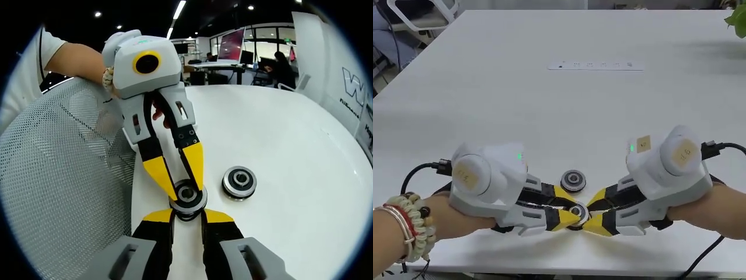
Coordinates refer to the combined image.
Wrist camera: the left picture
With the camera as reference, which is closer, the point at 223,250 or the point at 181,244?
the point at 223,250

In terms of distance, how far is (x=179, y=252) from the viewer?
9.0cm

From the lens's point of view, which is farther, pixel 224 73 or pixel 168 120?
pixel 224 73

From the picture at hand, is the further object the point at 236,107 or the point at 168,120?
the point at 236,107

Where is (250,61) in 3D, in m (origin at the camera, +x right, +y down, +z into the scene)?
(1.348, -1.863, 1.947)

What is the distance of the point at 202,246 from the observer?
9.3 centimetres

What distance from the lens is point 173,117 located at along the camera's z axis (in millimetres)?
130

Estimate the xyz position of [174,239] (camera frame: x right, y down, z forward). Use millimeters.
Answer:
(-14, 94, 102)

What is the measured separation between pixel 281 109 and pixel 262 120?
16.6cm

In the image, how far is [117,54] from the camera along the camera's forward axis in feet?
0.237

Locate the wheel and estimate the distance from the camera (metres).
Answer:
[187,197], 0.121 metres

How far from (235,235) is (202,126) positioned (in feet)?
0.718

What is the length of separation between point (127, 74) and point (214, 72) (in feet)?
9.514

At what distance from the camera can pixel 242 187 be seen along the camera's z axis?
4.80 inches

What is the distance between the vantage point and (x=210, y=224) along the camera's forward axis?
2.96 inches

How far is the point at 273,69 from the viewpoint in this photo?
1379 mm

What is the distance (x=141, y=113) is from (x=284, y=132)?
0.972 ft

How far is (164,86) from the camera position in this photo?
0.411ft
